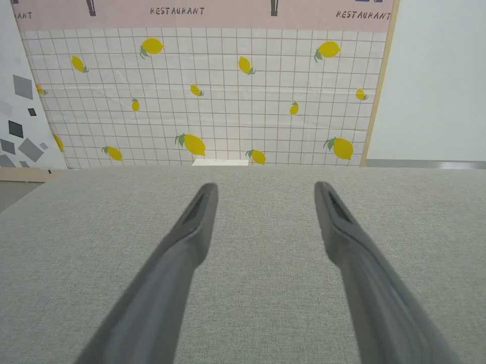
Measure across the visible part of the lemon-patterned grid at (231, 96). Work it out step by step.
Actual size ≈ 125.2 cm
Edges: (41, 98), (374, 95)
Size in the image = √((374 − 41)² + (98 − 95)²) = 333 px
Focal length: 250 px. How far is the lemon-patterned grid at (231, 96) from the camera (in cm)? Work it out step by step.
Depth = focal length × actual size / size in the image = 250 × 125.2 / 333 = 94.0 cm
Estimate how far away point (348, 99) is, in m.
0.90
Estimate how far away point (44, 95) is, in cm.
92.6
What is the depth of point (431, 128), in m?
1.11
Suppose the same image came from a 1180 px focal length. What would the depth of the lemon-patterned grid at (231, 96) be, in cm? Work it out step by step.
Depth = focal length × actual size / size in the image = 1180 × 125.2 / 333 = 443.7 cm
